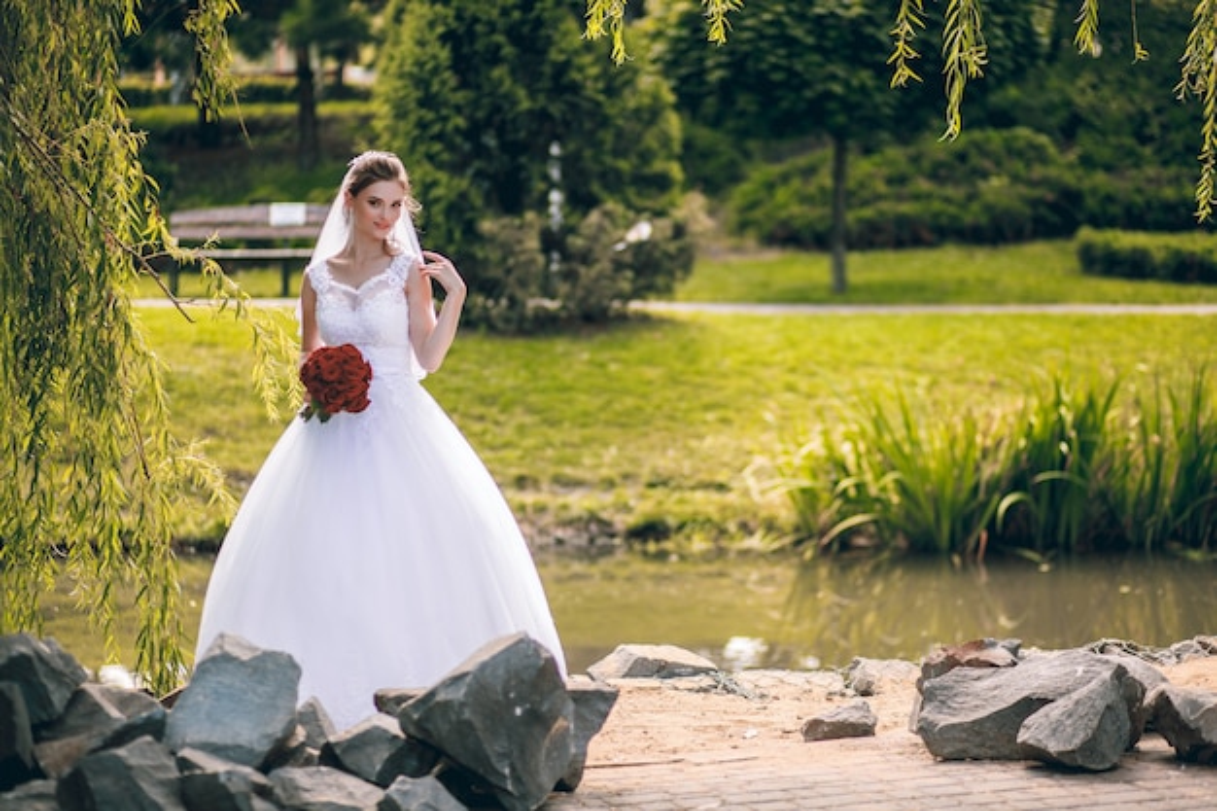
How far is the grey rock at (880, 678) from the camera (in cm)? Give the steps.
Edge pixels: (841, 672), (918, 677)
Physical size ≈ 34.7 cm
Size in the image = sqrt((918 - 841)^2 + (677 - 672)^2) = 77 px
Focal length ≈ 1950 px
Distance from the camera = focal length * physical size / size in the image = 1950 * 34.7 / 77 = 878.8 cm
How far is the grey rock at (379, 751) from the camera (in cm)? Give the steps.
Edge pixels: (335, 736), (428, 773)
Physical size ≈ 27.6 cm
Size in the image = sqrt((428 - 335)^2 + (773 - 736)^2) = 100 px
Distance from the camera = focal length * physical size / size in the image = 1950 * 27.6 / 100 = 538.2 cm
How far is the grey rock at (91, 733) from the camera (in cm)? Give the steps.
Edge pixels: (35, 755), (162, 706)
Physical size ≈ 37.0 cm
Size in the image = sqrt((162 - 35)^2 + (755 - 706)^2) = 136 px
Distance from the camera = focal length * physical size / size in the image = 1950 * 37.0 / 136 = 530.5 cm
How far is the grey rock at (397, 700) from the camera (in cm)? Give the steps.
Edge pixels: (373, 695), (420, 694)
Physical size ≈ 14.0 cm
Size in the image = sqrt((420 - 373)^2 + (695 - 694)^2) = 47 px
Distance from the camera = focal length * physical size / size in the image = 1950 * 14.0 / 47 = 580.9 cm
